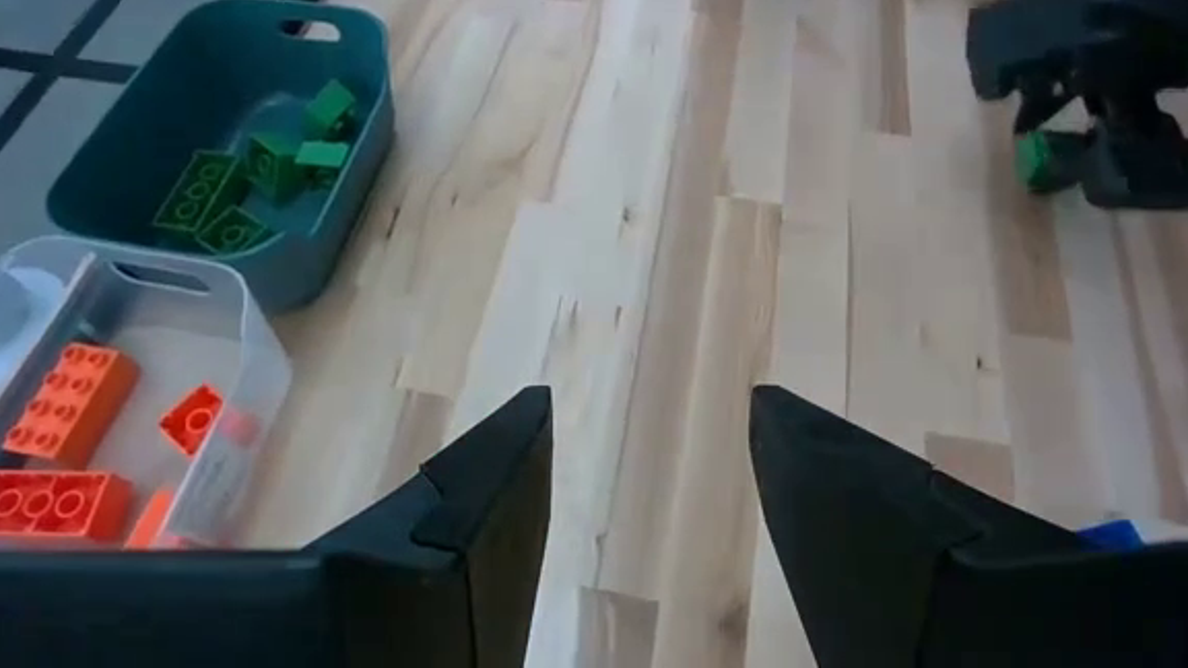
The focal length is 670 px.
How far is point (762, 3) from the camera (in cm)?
56.1
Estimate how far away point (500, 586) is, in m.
0.072
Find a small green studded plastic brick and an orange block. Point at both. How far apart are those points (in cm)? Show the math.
Small green studded plastic brick: pixel (236, 231), depth ≈ 43.9 cm
Orange block: pixel (75, 407), depth ≈ 36.2 cm
Gap in the image plane ≈ 11.5 cm
Depth gap = 43.9 - 36.2 = 7.7 cm
Straight-line distance = sqrt(gap in the image plane^2 + depth gap^2) = sqrt(11.5^2 + 7.7^2) = 13.8 cm
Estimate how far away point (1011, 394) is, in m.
0.379
